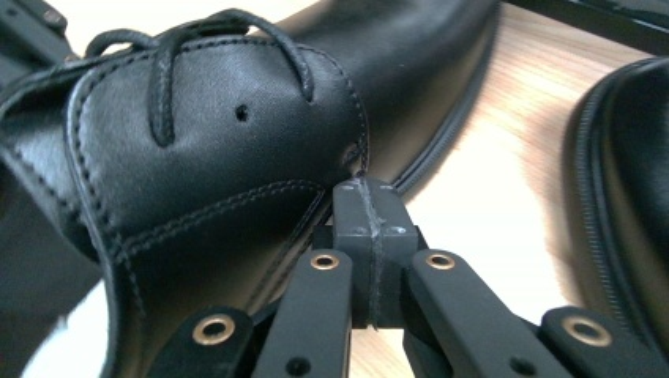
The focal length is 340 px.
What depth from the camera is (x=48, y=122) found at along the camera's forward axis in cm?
6.5

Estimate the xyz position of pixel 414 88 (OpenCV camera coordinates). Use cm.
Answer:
(2.9, -3.6, 12.5)

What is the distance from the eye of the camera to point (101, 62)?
2.70 inches

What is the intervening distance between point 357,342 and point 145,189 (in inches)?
4.04

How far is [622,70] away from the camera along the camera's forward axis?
0.121 metres

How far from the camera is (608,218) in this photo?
0.110 metres

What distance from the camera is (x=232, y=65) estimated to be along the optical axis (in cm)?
7.9

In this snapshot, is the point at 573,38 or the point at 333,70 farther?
the point at 573,38

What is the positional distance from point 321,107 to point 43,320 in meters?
0.183

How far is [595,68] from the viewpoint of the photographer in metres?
0.161

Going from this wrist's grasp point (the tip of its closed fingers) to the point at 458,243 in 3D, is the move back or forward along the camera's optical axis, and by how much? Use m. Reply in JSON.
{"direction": "forward", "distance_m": 0.031}

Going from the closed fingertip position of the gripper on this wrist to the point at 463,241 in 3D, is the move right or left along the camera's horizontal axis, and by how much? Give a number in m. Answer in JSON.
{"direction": "right", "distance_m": 0.045}

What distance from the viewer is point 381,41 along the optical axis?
10.4 cm

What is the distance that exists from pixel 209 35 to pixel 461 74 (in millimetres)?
107

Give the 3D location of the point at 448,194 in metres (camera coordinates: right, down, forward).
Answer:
(0.051, 0.003, 0.152)

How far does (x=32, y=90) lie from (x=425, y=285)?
3.26 inches

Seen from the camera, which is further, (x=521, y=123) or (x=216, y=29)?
(x=521, y=123)

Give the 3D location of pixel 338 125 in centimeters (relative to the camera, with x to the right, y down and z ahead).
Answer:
(0.1, -1.7, 9.4)

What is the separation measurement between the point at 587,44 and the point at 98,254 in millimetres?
214

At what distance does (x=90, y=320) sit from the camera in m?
0.165

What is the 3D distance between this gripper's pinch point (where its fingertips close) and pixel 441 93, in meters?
0.059

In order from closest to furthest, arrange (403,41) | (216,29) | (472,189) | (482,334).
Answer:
(482,334) → (216,29) → (403,41) → (472,189)

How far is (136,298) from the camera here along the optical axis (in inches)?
2.77

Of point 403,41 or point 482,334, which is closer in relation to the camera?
point 482,334

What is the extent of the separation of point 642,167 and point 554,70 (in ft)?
0.269

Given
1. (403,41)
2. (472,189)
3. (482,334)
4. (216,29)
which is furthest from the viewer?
(472,189)

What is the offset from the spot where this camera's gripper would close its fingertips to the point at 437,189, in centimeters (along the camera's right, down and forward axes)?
(3.8, -0.6, 4.2)
